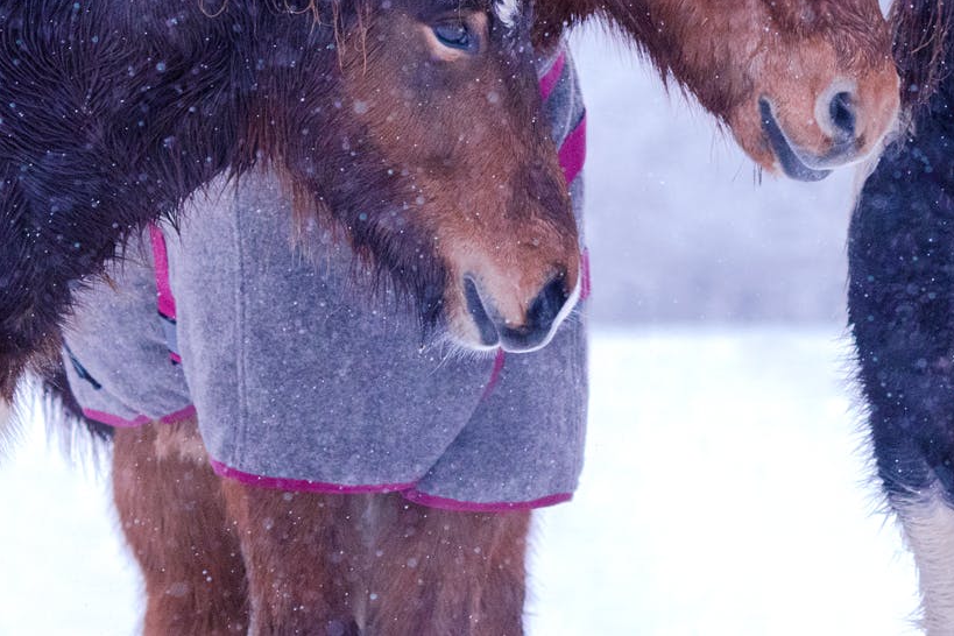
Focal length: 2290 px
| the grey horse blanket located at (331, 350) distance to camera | 92.9in |
